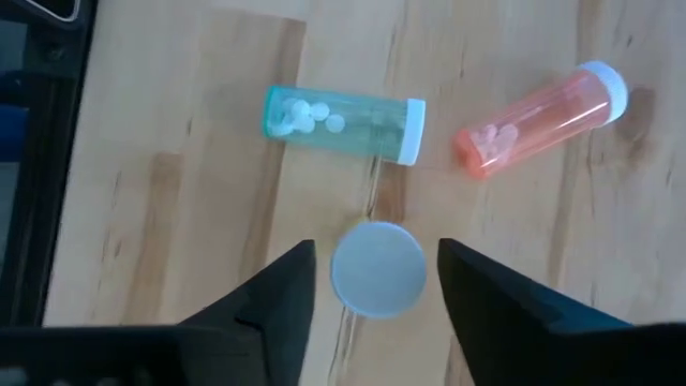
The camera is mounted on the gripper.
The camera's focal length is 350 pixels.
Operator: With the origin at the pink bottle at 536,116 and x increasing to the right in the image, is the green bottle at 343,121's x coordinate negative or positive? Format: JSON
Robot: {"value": "negative"}
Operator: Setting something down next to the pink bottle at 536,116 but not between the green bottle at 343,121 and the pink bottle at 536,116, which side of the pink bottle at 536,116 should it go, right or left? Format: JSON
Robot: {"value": "right"}
